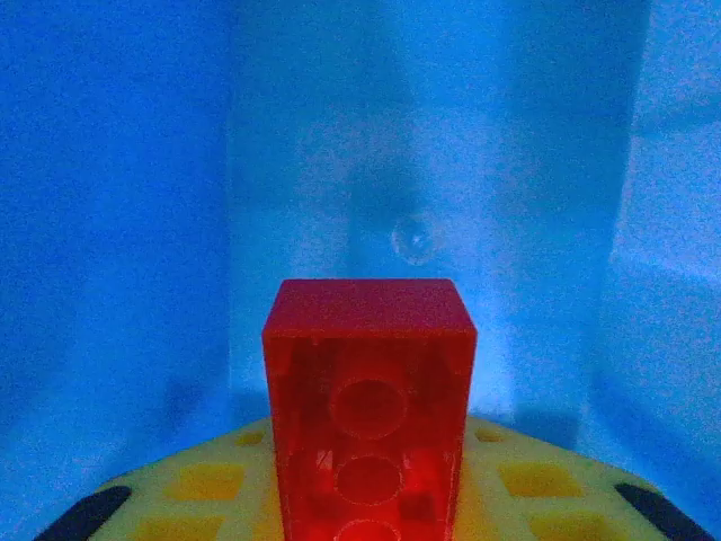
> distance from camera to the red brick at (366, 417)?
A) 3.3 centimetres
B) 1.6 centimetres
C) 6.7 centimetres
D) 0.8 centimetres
C) 6.7 centimetres
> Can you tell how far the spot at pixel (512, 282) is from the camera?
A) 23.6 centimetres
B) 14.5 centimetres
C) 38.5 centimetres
B) 14.5 centimetres
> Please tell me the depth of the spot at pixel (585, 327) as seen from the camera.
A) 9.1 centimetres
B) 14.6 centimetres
B) 14.6 centimetres
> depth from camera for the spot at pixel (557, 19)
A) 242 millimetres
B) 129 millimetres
B) 129 millimetres
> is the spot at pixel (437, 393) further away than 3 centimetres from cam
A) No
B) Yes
B) Yes
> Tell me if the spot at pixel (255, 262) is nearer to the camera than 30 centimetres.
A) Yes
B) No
A) Yes
